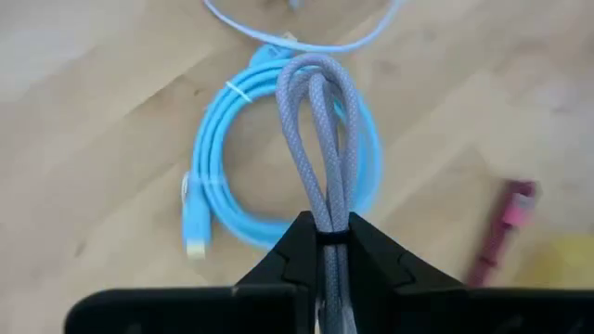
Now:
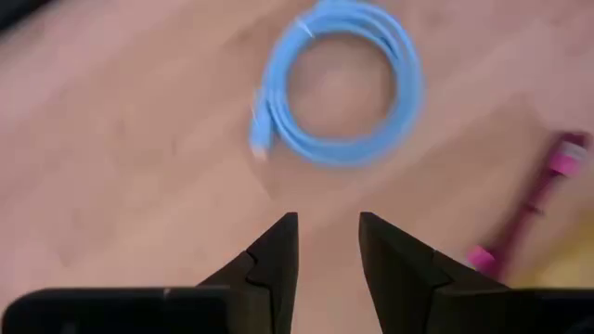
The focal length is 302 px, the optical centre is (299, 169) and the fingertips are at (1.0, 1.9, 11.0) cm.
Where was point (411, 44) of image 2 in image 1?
[364, 103]
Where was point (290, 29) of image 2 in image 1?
[222, 96]
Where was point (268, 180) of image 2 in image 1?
[210, 272]
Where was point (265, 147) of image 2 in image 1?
[205, 242]
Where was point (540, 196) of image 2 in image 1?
[495, 248]
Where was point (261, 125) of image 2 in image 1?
[196, 219]
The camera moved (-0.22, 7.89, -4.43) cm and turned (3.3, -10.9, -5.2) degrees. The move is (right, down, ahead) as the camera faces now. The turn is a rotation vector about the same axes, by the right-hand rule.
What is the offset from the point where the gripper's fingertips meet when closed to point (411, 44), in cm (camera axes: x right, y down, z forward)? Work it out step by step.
In image 1: (364, 103)
Lens distortion: small
Corrected for the turn = (364, 103) rotated by (-3.3, 10.9, 5.2) degrees = (432, 127)
Parallax in y = 127 - 44 = 83 px
Pixels from centre = 127 - 169 = -42 px
Depth = (focal length * move down - pixels from centre * move ahead) / parallax = (302 * 7.89 - (-42) * (-4.43)) / 83 = (2382.78 - 186.06) / 83 = 2196.72 / 83 = 26.5 cm
Right of the camera = (x - centre x) * depth / focal length = (411 - 299) * 26.5 / 302 = 9.8 cm
Down from the camera = (y - centre y) * depth / focal length = (44 - 169) * 26.5 / 302 = -11.0 cm
Offset = (right, down, depth) - fingertips = (9.8, -11.0, 26.5) - (1.0, 1.9, 11.0) = (8.8, -12.9, 15.5) cm
Between the fingers? no
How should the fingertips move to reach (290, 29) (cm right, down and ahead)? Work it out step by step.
In image 1: (222, 96)
Lens distortion: small
Corrected for the turn = (222, 96) rotated by (-3.3, 10.9, 5.2) degrees = (287, 112)
Parallax in y = 112 - 29 = 83 px
Pixels from centre = 112 - 169 = -57 px
Depth = (focal length * move down - pixels from centre * move ahead) / parallax = (302 * 7.89 - (-57) * (-4.43)) / 83 = (2382.78 - 252.51) / 83 = 2130.27 / 83 = 25.7 cm
Right of the camera ≈ -0.8 cm
Down from the camera ≈ -12.1 cm
Offset = (right, down, depth) - fingertips = (-0.8, -12.1, 25.7) - (1.0, 1.9, 11.0) = (-1.8, -14.0, 14.7) cm
Between the fingers? no
